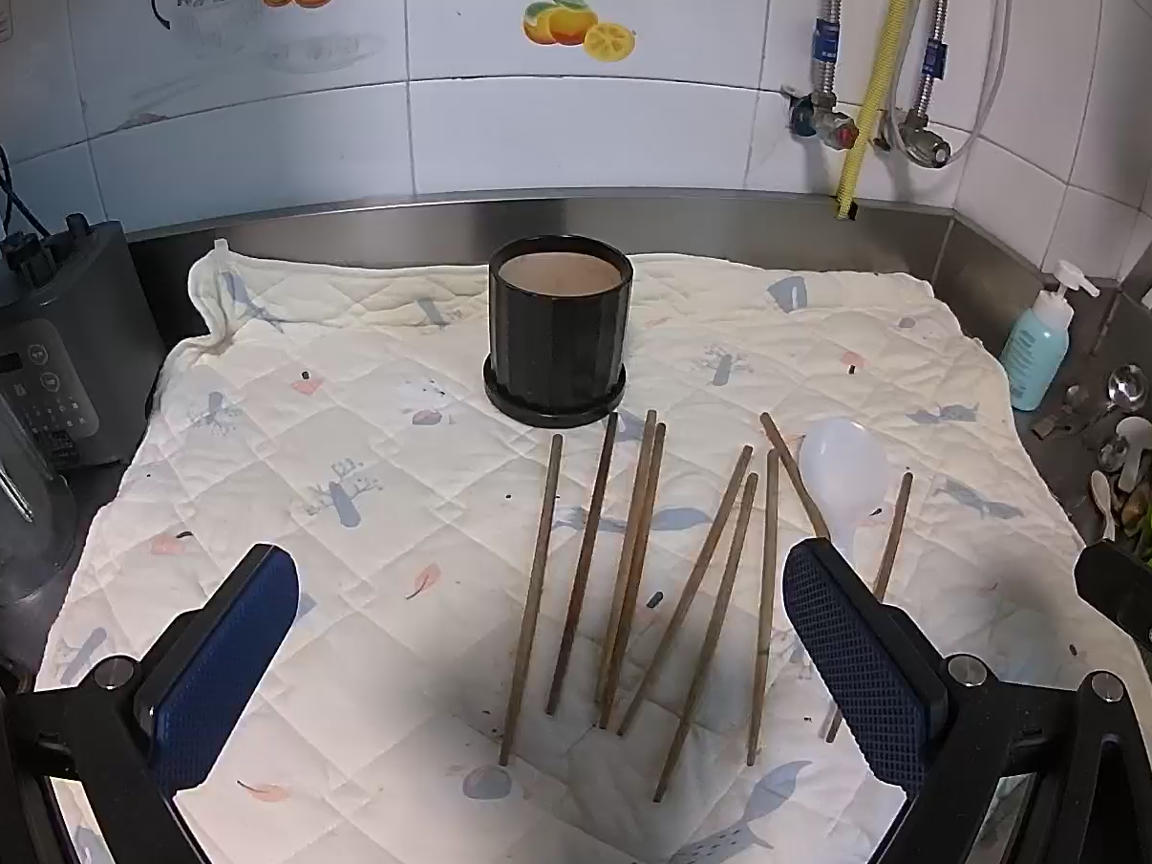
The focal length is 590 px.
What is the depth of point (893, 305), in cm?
57.4
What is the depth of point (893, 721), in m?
0.062
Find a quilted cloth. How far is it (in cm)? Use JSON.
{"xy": [327, 423], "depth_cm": 43.1}
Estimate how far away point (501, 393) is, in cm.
44.5
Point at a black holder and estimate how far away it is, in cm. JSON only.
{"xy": [555, 371], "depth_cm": 41.2}
